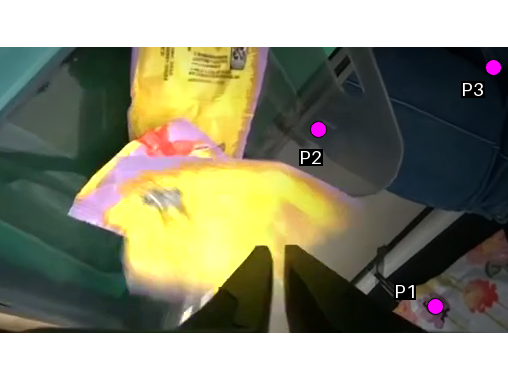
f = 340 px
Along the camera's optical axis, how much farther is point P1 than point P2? Around 1381 millimetres
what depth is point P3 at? Around 512 millimetres
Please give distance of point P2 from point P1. Around 1694 millimetres
